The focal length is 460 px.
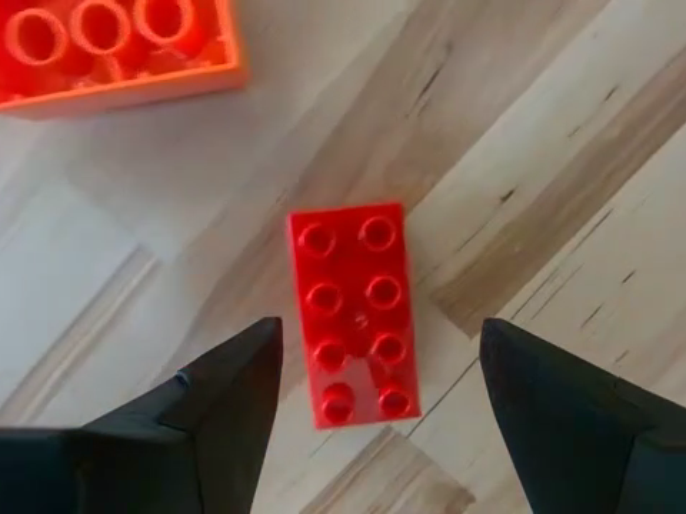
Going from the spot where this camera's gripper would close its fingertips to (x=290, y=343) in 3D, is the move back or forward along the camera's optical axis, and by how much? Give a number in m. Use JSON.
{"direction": "forward", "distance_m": 0.042}

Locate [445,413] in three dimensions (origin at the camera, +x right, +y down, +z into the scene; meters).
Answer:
(0.035, 0.053, 0.156)

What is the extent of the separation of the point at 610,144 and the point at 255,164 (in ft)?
0.36

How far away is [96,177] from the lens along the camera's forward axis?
14.1 cm

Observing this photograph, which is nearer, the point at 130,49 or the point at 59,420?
the point at 130,49

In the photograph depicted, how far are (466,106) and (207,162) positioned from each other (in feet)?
0.26

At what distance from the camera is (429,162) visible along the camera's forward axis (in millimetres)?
142

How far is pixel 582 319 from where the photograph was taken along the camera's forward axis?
15.2 centimetres

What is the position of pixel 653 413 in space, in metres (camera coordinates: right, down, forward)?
(0.044, 0.022, 0.064)

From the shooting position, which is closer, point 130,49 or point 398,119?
point 130,49

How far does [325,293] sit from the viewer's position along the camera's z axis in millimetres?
125

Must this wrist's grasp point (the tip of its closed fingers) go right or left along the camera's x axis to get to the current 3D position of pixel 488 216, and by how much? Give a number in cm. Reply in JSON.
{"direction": "right", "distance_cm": 3.4}

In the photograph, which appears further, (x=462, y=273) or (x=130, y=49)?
(x=462, y=273)

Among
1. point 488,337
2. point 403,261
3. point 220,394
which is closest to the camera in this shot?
point 220,394

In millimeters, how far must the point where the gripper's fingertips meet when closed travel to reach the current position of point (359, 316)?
19

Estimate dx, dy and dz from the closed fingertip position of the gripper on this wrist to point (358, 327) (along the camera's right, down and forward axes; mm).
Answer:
(-7, -1, 18)

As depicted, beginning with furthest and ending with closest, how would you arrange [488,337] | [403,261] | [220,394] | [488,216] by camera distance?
[488,216] > [403,261] > [488,337] > [220,394]

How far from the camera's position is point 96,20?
0.11 metres

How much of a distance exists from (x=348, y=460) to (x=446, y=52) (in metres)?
0.14

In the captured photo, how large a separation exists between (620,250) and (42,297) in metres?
0.19

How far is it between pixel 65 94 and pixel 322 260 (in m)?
0.07

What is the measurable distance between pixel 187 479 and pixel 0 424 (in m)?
0.14

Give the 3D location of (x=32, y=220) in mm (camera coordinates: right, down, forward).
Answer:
(-96, -11, 143)

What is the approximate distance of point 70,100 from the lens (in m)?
0.12

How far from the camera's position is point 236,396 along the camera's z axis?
0.07m

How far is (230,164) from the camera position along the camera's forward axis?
141 millimetres

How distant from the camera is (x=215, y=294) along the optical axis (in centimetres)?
14.8
